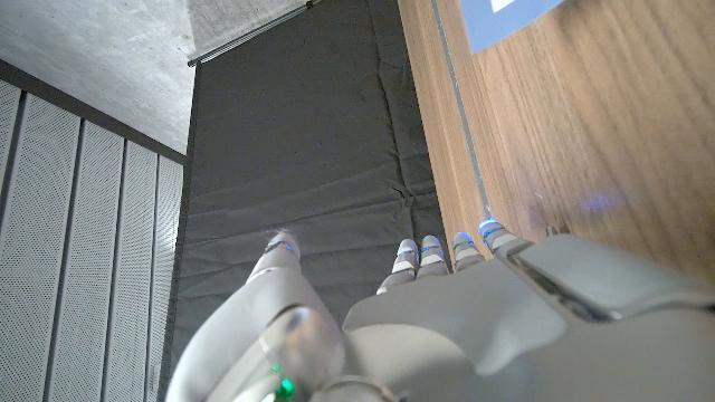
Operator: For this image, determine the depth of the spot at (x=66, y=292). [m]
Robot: Somewhere near 1.109 meters.
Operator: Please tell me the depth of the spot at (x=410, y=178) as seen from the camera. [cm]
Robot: That's 67.8 centimeters.
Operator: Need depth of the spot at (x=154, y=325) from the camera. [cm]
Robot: It's about 145.7 centimeters away.
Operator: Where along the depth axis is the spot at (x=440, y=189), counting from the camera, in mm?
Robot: The depth is 504 millimeters.
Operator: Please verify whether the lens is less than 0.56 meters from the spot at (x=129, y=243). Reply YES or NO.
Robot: NO
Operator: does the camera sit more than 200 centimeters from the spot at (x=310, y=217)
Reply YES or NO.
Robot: NO
